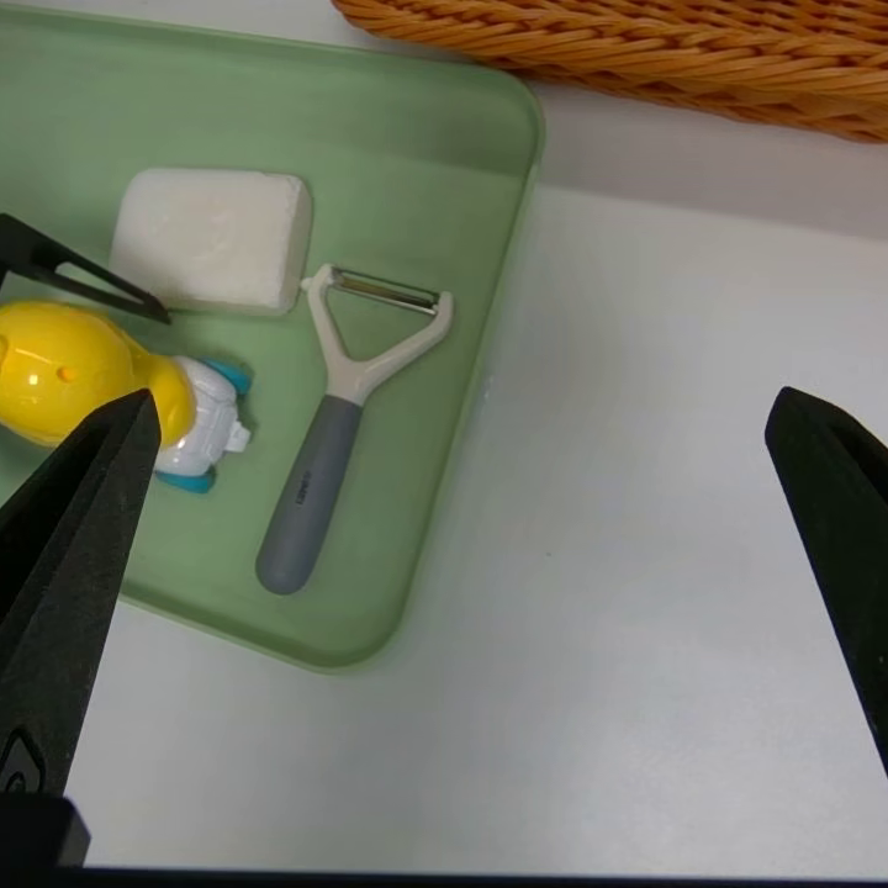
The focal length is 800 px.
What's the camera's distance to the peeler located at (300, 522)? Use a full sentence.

The peeler located at (300, 522) is at a depth of 32.7 cm.

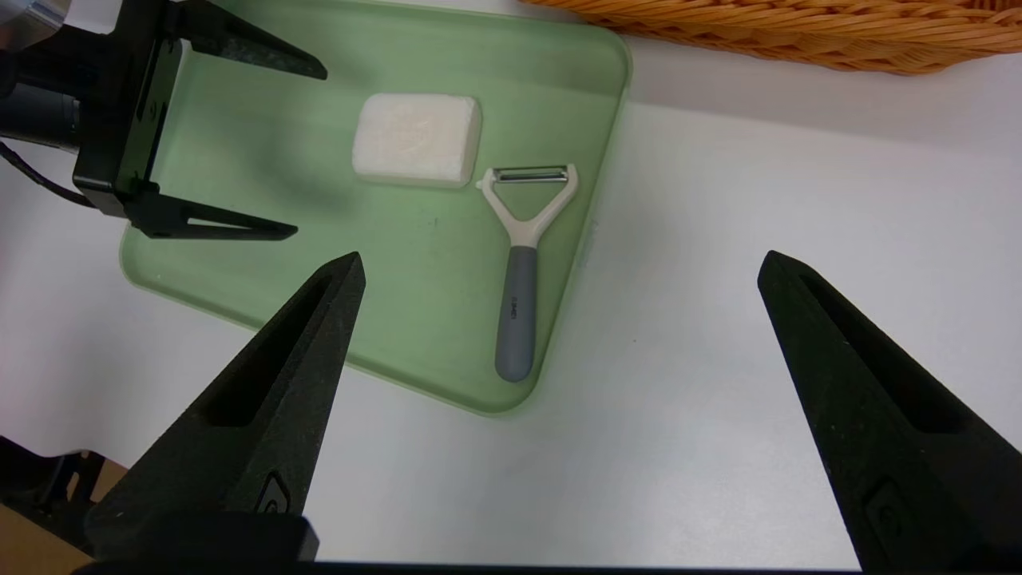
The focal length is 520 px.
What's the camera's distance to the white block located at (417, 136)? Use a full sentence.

The white block located at (417, 136) is at a depth of 35.0 cm.

